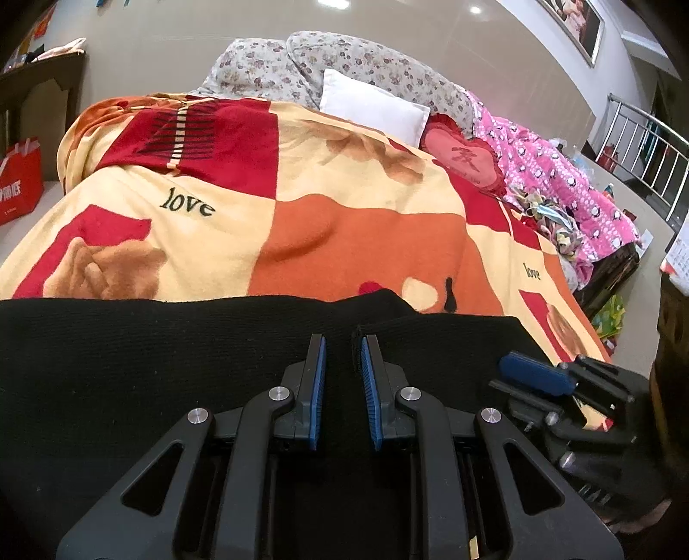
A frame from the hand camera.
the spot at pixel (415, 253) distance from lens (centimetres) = 24
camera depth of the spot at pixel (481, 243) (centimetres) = 31
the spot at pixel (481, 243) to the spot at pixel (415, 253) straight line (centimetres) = 13
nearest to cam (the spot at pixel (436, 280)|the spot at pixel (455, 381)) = spot at pixel (455, 381)
